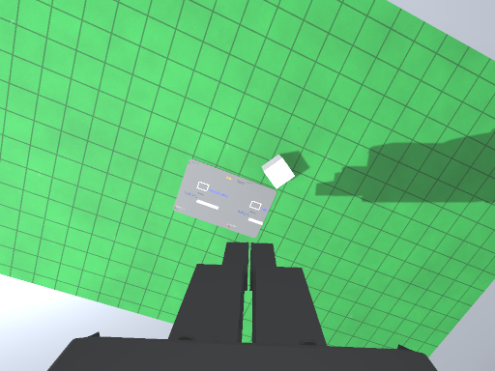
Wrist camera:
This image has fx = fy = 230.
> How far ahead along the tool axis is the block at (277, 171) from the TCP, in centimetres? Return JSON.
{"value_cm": 6.6}
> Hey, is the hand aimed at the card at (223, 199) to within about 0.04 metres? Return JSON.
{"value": true}
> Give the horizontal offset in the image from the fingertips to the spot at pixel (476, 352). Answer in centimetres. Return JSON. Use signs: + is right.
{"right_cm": 28.2}
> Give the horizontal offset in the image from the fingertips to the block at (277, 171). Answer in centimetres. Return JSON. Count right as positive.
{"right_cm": 2.2}
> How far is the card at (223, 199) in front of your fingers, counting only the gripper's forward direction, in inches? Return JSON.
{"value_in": 3.2}
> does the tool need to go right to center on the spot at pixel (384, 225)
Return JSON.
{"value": true}
